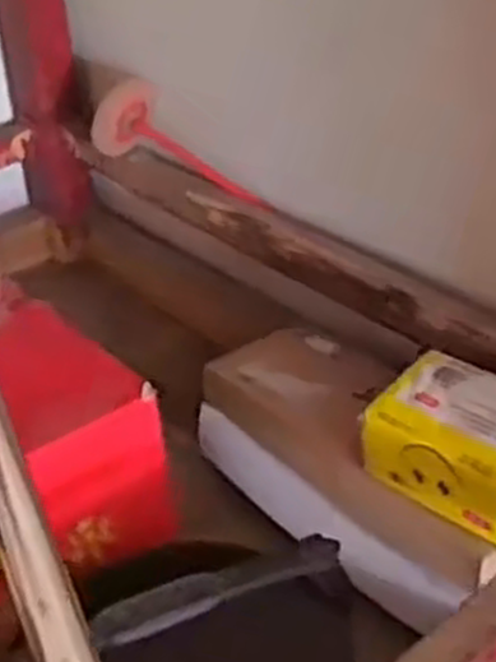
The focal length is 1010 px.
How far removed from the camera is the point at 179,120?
1084mm

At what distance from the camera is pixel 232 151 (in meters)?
1.050

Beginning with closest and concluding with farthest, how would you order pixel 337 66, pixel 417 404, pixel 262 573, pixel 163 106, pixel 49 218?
pixel 262 573 → pixel 417 404 → pixel 337 66 → pixel 163 106 → pixel 49 218

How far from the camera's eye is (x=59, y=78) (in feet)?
3.914

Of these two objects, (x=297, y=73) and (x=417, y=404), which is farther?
(x=297, y=73)

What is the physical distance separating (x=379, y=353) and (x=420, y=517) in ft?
0.582

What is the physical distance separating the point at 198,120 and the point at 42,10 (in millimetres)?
253

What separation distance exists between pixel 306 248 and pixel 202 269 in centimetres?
14.6

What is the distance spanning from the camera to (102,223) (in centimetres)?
125.2

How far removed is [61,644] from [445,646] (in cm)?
23.3

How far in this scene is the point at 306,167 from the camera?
0.988 meters

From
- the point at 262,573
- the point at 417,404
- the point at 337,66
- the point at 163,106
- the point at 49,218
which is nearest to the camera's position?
the point at 262,573

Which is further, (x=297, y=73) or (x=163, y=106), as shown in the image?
(x=163, y=106)

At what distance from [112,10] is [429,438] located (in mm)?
652

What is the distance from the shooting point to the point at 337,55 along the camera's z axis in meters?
0.946

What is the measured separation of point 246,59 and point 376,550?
0.515 metres

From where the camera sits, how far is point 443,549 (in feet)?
2.414

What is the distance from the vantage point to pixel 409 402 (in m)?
0.714

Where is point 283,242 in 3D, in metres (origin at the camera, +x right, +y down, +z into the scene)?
(0.037, -0.091, 1.023)

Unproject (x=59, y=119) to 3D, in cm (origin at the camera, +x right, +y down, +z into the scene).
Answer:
(-22.8, -25.8, 121.4)

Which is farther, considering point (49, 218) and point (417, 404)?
point (49, 218)

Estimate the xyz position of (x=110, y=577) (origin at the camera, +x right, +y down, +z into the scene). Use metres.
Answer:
(-0.086, 0.153, 0.654)

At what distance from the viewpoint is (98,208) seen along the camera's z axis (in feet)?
4.134
